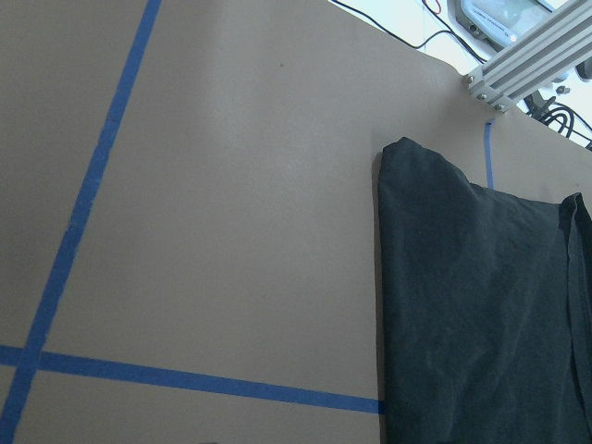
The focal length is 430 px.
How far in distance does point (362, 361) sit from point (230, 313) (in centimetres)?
11.6

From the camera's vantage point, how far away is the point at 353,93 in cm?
44.4

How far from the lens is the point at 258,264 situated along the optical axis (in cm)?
32.9

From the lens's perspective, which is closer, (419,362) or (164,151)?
(164,151)

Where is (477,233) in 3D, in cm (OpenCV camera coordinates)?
(19.4, 1.0, 46.2)

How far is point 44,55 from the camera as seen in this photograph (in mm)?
303

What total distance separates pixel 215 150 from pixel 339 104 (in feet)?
0.493

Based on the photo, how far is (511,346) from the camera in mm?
426

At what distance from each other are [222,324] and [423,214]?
235 millimetres

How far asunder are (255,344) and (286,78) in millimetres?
246

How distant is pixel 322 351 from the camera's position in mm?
330

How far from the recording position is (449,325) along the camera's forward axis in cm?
39.7

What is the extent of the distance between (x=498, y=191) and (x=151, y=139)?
393 millimetres

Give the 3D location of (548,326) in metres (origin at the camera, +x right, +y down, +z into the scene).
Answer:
(0.274, 0.112, 0.467)

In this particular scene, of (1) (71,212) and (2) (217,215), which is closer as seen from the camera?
(1) (71,212)

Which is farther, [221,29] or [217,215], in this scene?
[221,29]

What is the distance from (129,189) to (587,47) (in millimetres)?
482

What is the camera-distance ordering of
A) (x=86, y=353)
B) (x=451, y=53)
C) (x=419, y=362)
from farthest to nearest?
1. (x=451, y=53)
2. (x=419, y=362)
3. (x=86, y=353)

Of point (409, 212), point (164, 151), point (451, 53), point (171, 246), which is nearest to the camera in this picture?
point (171, 246)

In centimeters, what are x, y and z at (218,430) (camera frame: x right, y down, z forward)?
(-5.0, 13.2, 27.6)

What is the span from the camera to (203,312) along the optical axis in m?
0.297

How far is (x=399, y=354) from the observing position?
14.20 inches

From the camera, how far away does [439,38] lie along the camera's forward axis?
76.4cm
